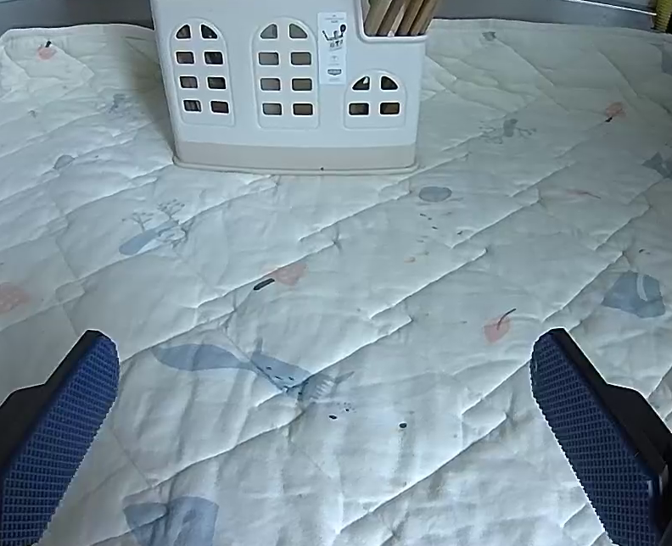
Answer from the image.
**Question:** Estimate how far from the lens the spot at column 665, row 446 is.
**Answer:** 6.7 cm.

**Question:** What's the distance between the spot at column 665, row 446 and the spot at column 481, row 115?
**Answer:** 43.6 cm.

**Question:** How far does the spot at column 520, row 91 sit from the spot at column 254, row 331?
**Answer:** 35.8 cm.

